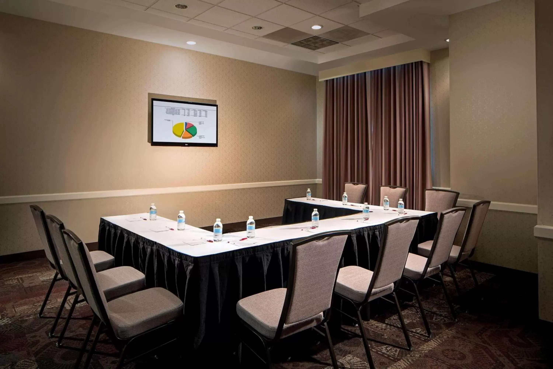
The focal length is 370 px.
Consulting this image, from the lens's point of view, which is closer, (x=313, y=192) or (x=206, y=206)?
(x=206, y=206)

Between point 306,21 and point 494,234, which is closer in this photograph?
point 494,234

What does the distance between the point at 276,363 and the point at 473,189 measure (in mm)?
3391

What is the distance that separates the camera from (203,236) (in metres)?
2.87

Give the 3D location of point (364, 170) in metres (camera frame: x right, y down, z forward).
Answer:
(1.70, -0.27, 7.08)

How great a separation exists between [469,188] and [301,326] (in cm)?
345

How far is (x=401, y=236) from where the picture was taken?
95.4 inches

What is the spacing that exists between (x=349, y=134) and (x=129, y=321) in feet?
19.6

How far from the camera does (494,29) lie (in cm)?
420

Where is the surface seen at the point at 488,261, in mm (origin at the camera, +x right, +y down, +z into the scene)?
(2538, 926, 4398)

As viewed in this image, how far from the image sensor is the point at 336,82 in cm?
747

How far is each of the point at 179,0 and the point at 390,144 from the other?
13.6 feet

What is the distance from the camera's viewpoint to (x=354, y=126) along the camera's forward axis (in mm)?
7223

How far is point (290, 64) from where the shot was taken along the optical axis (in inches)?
283

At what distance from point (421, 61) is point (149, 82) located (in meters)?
4.40

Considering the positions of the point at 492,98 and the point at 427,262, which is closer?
the point at 427,262

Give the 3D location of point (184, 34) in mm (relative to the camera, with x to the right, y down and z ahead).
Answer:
(-1360, -2209, 5414)

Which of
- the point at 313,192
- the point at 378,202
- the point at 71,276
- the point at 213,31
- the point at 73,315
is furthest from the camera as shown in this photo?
the point at 313,192

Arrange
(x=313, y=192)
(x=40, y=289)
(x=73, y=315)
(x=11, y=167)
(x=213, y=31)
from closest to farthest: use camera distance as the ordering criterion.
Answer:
(x=73, y=315) < (x=40, y=289) < (x=11, y=167) < (x=213, y=31) < (x=313, y=192)

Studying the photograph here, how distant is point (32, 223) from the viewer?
4816mm

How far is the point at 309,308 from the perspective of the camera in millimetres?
2006

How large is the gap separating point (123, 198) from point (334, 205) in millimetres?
3145

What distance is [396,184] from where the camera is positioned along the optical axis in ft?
21.1
